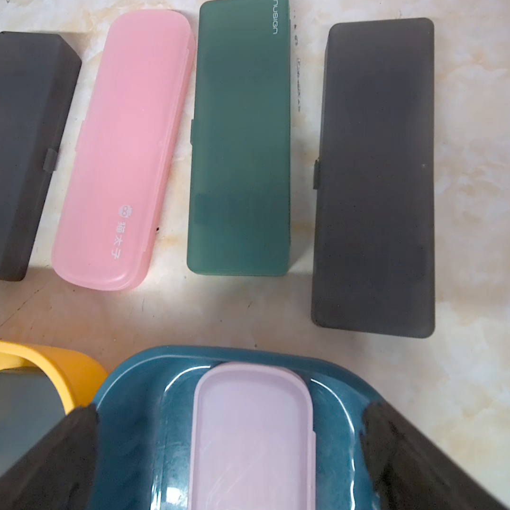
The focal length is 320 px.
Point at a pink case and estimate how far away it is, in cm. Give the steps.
Pixel: (127, 139)
Edge pixels: (94, 288), (155, 10)
Span in the image = sqrt((155 - 94)^2 + (288 - 10)^2) = 285 px
True span: about 22.5 cm
Depth = focal length * true span / span in the image = 320 * 22.5 / 285 = 25.3 cm
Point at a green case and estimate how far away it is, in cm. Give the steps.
Pixel: (241, 125)
Edge pixels: (192, 131), (289, 133)
Span in the image = sqrt((289 - 192)^2 + (133 - 131)^2) = 97 px
True span: about 7.2 cm
Depth = focal length * true span / span in the image = 320 * 7.2 / 97 = 23.8 cm
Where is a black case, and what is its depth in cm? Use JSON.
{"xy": [7, 160], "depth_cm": 26.8}
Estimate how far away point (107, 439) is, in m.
0.18
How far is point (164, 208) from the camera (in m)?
0.26
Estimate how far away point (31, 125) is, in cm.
27.0
